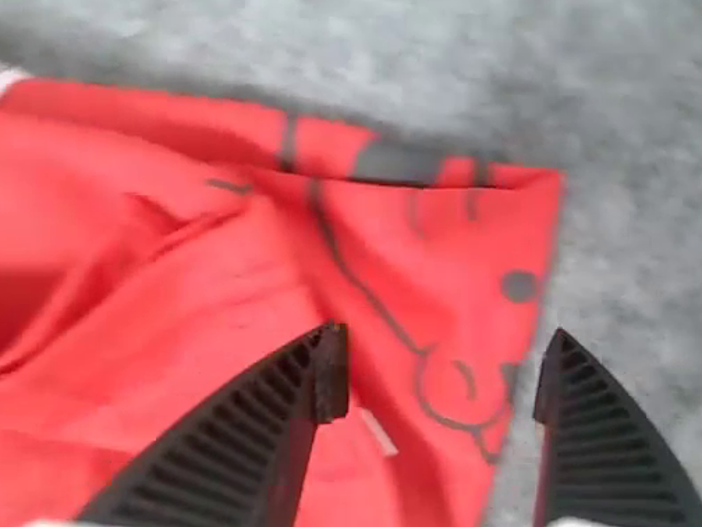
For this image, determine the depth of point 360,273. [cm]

16.6 cm

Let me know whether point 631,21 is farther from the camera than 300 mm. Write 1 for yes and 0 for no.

0

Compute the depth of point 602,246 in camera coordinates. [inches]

6.4 in

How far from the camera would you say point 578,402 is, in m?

0.104 m

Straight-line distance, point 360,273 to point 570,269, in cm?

5.6 cm

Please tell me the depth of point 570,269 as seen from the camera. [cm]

16.5 cm

